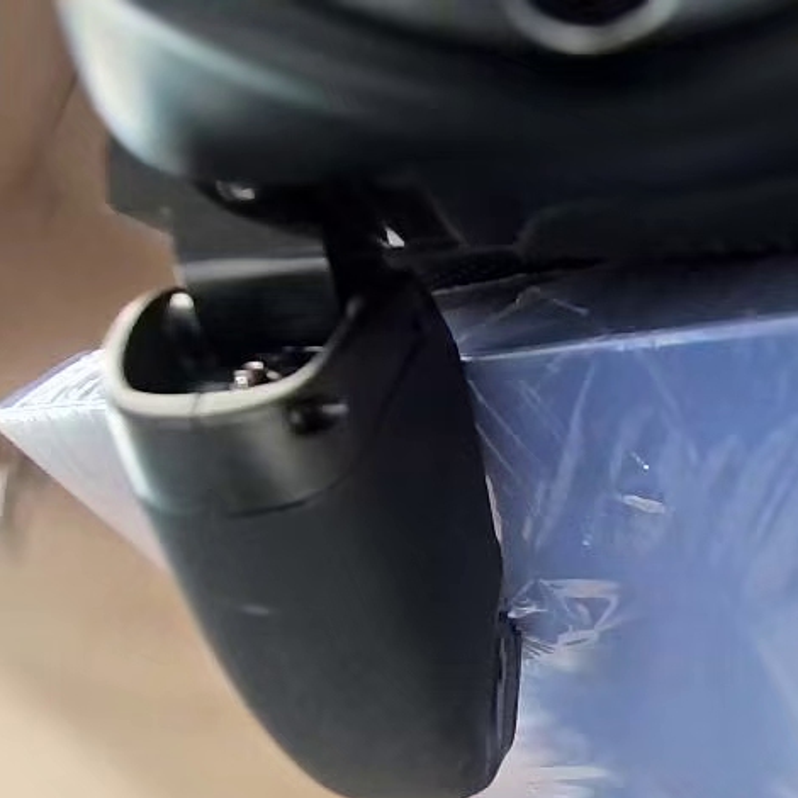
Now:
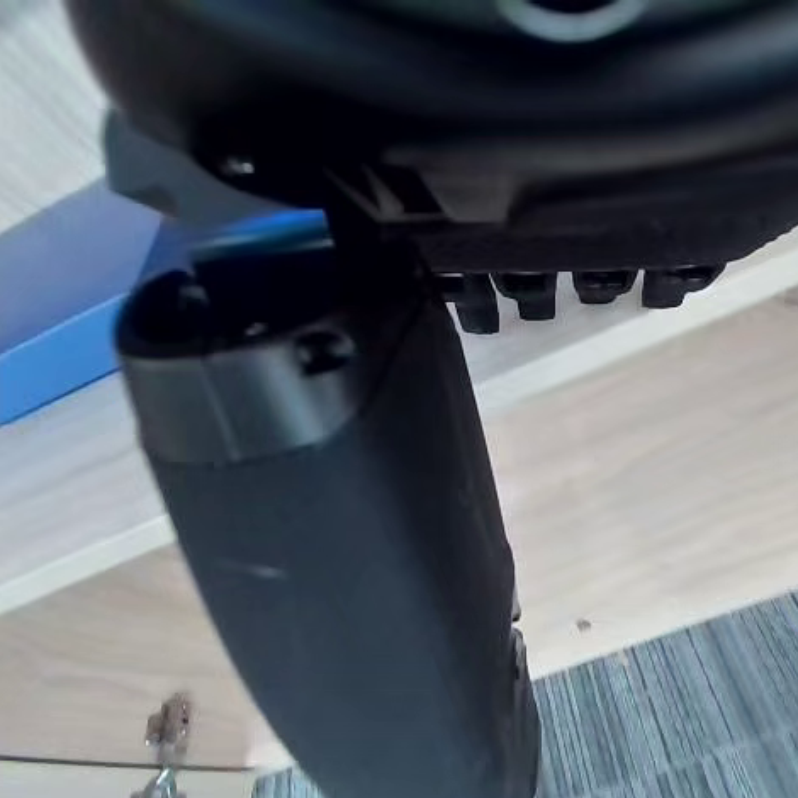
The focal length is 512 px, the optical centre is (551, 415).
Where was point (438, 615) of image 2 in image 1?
on the gripper
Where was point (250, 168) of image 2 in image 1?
on the gripper
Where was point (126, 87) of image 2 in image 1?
on the gripper
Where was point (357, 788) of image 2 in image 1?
on the gripper
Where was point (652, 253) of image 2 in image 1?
on the gripper
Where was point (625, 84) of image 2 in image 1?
on the gripper
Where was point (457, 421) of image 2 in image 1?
on the gripper
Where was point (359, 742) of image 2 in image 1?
on the gripper
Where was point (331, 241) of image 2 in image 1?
on the gripper
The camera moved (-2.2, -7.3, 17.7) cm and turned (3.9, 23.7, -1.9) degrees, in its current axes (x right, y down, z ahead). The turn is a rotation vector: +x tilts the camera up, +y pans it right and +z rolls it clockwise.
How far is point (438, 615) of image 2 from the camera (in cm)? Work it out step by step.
In image 1: it moves with the camera, so can't triangulate
Depth by eye: about 5.7 cm
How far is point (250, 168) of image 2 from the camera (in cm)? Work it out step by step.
In image 1: it moves with the camera, so can't triangulate
Depth by eye: about 4.8 cm
